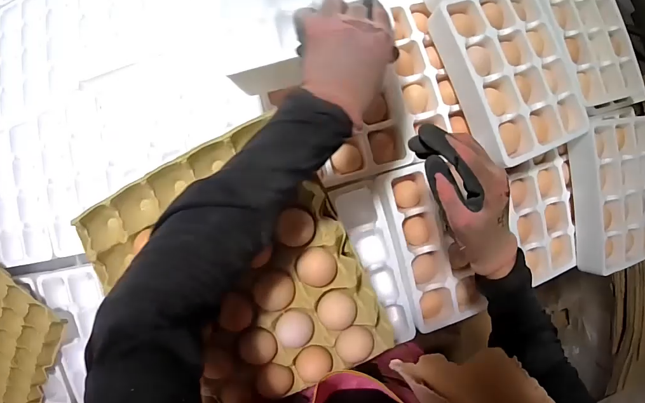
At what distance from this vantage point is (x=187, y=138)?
0.518 meters

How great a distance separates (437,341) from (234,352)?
3.195 feet

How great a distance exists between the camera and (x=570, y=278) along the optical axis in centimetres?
131.1

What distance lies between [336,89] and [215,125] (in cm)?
27.7

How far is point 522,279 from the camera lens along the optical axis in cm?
34.7

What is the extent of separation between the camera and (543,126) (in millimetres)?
515

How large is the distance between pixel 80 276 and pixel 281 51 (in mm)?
455

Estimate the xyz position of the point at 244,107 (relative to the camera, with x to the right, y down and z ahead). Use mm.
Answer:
(-114, -140, 561)

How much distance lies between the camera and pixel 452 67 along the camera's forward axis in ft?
1.703

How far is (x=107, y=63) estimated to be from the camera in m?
0.507

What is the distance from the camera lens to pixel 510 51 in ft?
1.685

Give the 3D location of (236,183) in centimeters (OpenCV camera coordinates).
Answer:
(-5.9, -1.2, 26.4)

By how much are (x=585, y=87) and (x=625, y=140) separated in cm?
11.7

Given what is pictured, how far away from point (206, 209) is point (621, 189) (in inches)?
24.84

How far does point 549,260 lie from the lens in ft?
1.869

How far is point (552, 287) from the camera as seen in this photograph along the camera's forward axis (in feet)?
4.835

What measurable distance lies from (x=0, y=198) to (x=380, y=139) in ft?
2.069

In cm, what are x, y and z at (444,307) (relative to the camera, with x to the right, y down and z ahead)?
(19.7, 16.8, 58.7)
